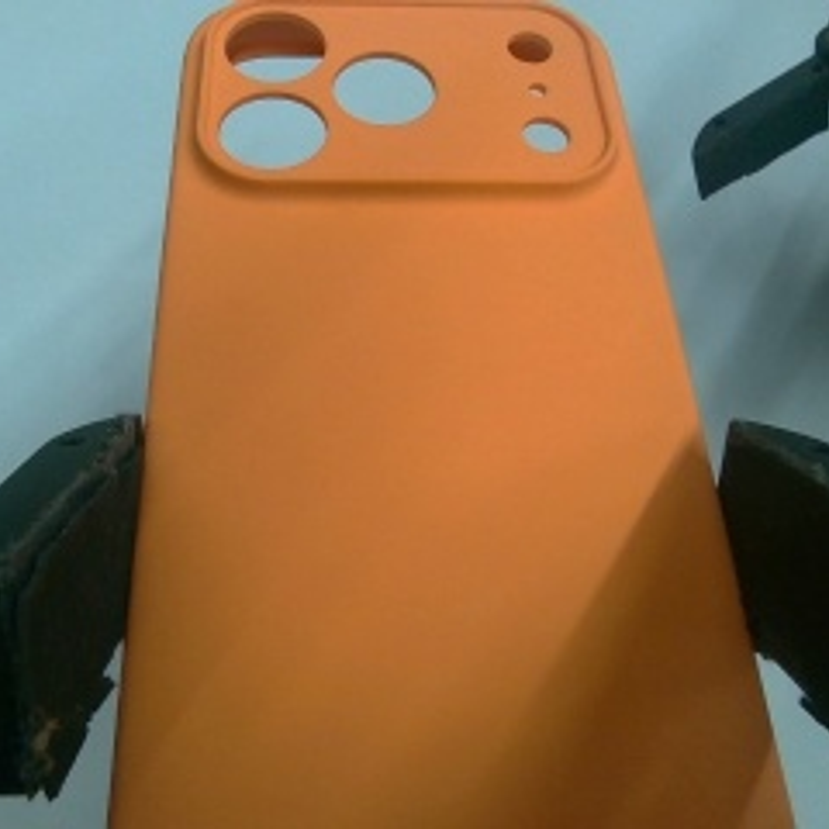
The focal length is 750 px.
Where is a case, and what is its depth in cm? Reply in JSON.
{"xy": [412, 378], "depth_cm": 8.7}
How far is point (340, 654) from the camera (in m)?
0.074
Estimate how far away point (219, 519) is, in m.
0.079
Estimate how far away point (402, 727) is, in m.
0.072
